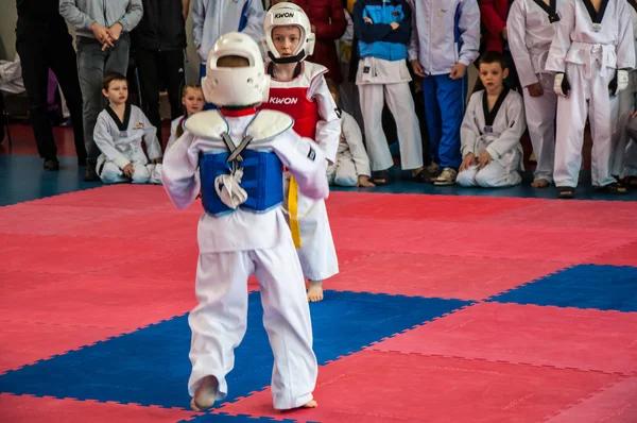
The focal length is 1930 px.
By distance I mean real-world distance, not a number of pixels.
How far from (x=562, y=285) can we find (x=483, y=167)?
257 inches

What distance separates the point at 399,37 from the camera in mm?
18139

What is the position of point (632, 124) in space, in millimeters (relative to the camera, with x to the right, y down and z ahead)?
(2654, -732, 16314)

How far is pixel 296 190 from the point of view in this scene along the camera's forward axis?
33.3ft

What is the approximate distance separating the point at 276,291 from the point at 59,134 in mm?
19557

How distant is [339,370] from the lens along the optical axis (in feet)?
28.1

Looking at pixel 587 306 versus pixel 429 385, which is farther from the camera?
pixel 587 306

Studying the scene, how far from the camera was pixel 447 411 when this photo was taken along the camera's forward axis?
7.49 meters

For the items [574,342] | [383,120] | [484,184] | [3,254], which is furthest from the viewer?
[383,120]

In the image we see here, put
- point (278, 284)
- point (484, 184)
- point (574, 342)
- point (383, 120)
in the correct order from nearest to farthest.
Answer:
1. point (278, 284)
2. point (574, 342)
3. point (484, 184)
4. point (383, 120)

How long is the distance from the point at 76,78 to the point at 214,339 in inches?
538

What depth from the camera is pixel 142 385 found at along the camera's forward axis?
834 centimetres

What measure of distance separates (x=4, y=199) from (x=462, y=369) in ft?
33.4

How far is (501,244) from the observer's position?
1326cm

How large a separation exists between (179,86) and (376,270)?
27.9 feet

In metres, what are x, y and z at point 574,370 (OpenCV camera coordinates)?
(1.12, 0.69, 8.41)

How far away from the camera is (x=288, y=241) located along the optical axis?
7701mm

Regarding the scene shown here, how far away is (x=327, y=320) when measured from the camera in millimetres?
10151

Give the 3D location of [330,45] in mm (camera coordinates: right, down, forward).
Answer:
(122, -1666, 19332)

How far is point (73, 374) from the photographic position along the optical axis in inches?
341

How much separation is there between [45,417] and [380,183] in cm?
1101

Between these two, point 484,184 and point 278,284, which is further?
point 484,184
